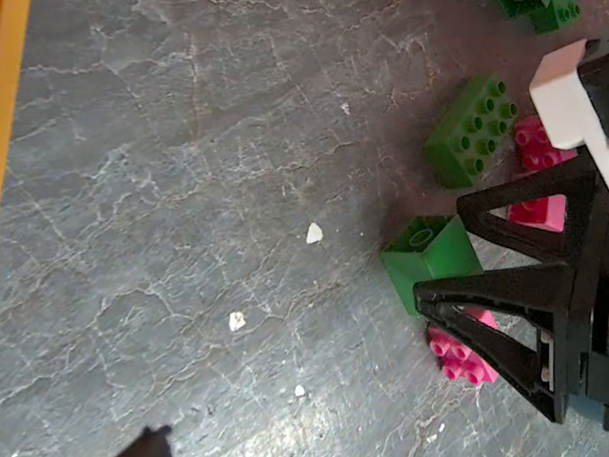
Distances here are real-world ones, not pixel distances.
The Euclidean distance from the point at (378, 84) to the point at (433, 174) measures 59 millimetres.
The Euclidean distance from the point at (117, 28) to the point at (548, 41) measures 296 millimetres.
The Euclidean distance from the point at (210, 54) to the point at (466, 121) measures 141 millimetres.
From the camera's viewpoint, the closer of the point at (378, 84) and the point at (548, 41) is the point at (378, 84).
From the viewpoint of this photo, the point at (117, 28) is 246 millimetres away.
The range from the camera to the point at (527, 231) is 304 millimetres.
